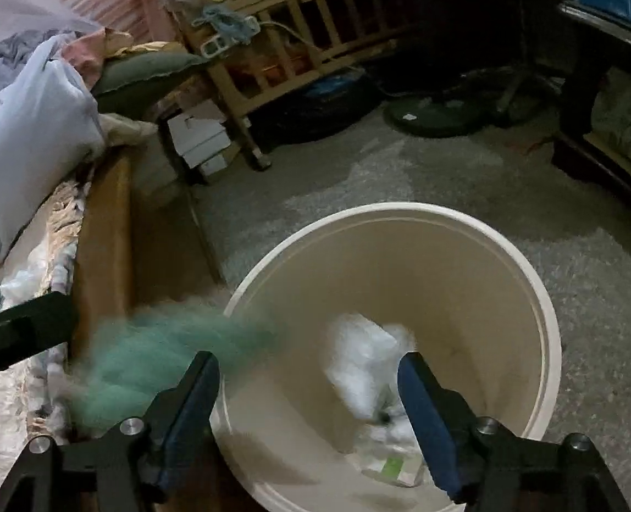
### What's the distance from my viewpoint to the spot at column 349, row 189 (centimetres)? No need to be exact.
Around 92 centimetres

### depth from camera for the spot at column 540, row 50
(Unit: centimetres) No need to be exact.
Around 80 centimetres

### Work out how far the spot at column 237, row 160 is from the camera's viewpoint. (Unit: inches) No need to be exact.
Around 46 inches

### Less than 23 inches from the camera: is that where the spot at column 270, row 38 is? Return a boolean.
False

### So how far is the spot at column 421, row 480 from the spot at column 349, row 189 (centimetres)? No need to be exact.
Around 74 centimetres

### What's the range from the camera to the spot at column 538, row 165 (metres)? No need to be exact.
Around 0.75 metres

